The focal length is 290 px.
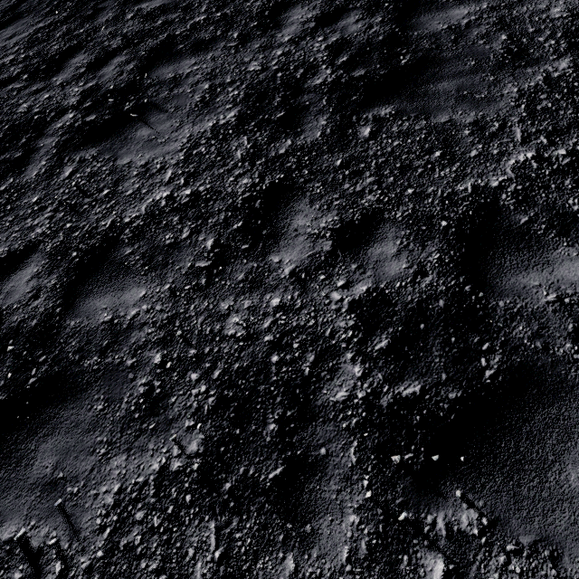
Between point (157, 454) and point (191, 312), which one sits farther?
point (191, 312)

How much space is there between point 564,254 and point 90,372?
454 centimetres

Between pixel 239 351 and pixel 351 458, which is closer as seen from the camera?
pixel 351 458

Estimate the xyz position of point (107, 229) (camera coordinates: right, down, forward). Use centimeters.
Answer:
(-224, -74, 356)

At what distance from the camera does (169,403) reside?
8.42ft

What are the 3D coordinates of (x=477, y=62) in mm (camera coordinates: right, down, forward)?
(2424, -2926, 3738)

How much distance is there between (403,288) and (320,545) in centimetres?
209

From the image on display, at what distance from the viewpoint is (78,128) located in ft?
14.9

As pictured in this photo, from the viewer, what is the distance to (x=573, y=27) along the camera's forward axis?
3.70 m

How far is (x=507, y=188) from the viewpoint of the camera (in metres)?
2.96

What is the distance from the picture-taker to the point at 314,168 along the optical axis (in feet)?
11.3

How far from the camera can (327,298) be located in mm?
2754

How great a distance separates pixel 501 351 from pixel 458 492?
1.11 meters

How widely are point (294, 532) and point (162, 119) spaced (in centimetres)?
515

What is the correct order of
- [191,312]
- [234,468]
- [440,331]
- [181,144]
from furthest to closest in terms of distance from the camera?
[181,144] > [191,312] > [440,331] > [234,468]

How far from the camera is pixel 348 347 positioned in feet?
8.33

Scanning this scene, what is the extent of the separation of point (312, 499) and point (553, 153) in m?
4.07

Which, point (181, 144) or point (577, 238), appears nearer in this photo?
point (577, 238)

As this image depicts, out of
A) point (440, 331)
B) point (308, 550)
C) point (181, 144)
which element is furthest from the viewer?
point (181, 144)

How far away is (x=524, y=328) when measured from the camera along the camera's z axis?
2.39 m

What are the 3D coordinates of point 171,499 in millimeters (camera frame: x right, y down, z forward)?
(-922, 1643, 2262)

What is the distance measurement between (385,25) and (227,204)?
3.75 metres

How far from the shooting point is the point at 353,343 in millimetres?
2551
